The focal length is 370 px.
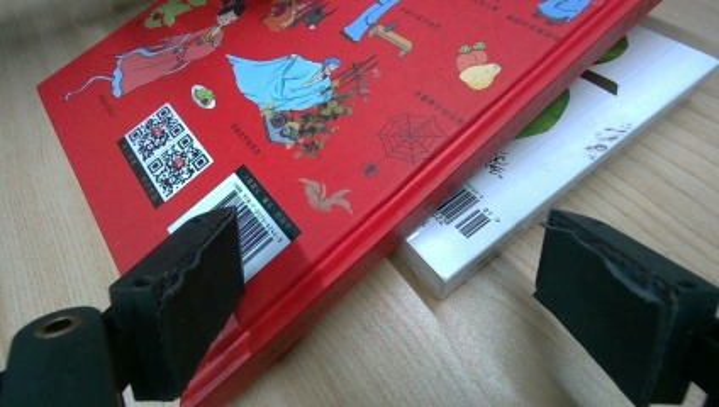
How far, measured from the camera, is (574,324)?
7.6 centimetres

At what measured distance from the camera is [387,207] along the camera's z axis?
0.088 metres

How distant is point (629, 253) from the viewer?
0.210ft

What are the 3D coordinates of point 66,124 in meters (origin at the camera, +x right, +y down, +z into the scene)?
(-0.115, -0.031, 0.144)

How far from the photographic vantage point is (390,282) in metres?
0.115

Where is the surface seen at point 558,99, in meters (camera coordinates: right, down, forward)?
(0.068, -0.035, 0.124)

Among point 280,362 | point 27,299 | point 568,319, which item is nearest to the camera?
point 568,319

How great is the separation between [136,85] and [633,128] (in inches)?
7.09

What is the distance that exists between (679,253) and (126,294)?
5.61 inches

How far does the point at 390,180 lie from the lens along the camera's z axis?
0.090 metres

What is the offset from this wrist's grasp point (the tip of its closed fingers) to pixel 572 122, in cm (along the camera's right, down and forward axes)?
(6.1, -3.3, 0.6)

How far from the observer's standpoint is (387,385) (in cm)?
10.1

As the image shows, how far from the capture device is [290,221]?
0.093 metres

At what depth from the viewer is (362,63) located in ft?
0.372

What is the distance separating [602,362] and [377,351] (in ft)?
0.184

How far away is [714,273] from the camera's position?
4.17 inches

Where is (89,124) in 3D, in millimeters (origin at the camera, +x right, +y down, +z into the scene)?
(-103, -30, 140)

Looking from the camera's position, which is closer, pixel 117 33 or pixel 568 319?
pixel 568 319

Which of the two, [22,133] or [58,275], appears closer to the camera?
[58,275]

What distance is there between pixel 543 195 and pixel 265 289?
3.20 inches

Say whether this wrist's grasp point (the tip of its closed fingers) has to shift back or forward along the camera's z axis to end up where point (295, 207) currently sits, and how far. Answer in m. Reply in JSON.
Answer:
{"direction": "back", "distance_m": 0.018}

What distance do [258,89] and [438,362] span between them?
102 mm

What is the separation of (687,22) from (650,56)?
5.8 centimetres

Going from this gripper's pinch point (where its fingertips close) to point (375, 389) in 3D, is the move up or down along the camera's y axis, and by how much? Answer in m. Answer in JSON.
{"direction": "down", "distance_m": 0.044}

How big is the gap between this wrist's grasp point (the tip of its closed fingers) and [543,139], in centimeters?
5.7

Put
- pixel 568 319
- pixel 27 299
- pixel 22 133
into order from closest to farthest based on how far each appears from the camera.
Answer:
pixel 568 319 < pixel 27 299 < pixel 22 133

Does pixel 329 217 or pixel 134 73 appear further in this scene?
pixel 134 73
